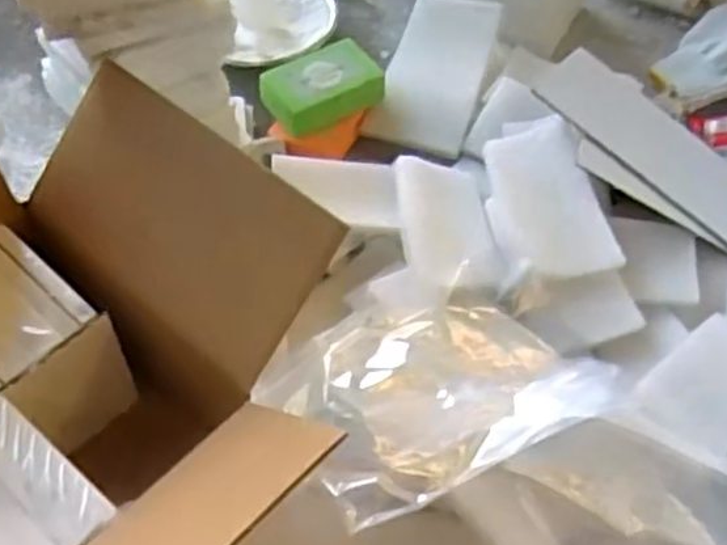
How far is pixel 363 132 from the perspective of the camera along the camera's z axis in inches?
28.75

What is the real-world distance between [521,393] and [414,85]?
30.8cm

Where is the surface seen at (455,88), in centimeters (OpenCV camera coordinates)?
(7.8, -15.6, 72.1)

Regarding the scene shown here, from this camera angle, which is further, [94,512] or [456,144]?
[456,144]

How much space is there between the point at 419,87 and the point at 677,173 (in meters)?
0.223

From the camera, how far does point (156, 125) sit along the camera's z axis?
1.649 ft

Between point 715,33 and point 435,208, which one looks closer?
point 435,208

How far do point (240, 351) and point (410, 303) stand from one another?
0.155 metres

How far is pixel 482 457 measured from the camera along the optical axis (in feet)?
1.625

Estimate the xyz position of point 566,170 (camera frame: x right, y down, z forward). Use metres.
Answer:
(0.144, -0.072, 0.601)

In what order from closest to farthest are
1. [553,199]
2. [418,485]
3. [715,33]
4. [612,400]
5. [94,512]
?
[94,512], [418,485], [612,400], [553,199], [715,33]

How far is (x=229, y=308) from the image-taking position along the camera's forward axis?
1.574 feet

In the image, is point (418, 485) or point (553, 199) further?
point (553, 199)

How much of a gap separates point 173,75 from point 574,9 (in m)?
0.433

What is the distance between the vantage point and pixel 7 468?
445mm

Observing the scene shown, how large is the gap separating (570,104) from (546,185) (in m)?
0.115

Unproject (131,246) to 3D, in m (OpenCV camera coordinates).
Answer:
(-0.140, -0.015, 0.512)

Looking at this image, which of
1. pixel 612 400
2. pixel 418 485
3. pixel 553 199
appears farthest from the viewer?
pixel 553 199

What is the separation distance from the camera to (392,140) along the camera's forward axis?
0.725 m

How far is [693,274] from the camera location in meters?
0.603

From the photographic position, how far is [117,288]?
0.522 m

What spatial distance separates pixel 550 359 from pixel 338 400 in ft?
0.499

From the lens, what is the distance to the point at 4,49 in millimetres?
788
